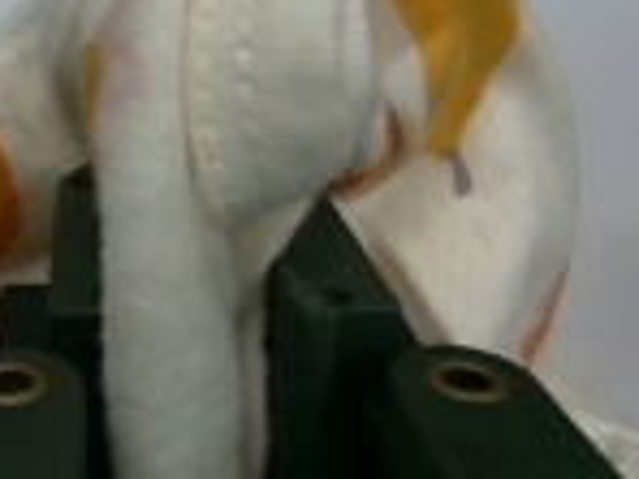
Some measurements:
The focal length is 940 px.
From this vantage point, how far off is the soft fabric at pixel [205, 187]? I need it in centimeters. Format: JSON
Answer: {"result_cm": 8.4}
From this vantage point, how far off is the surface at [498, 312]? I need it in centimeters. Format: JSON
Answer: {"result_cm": 13.0}
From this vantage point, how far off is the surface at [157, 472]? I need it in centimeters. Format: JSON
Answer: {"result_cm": 7.7}
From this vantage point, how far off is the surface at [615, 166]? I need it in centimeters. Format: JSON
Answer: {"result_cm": 42.1}
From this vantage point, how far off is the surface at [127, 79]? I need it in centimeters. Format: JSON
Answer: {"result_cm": 8.3}
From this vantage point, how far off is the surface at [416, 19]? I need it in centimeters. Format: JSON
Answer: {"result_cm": 11.3}
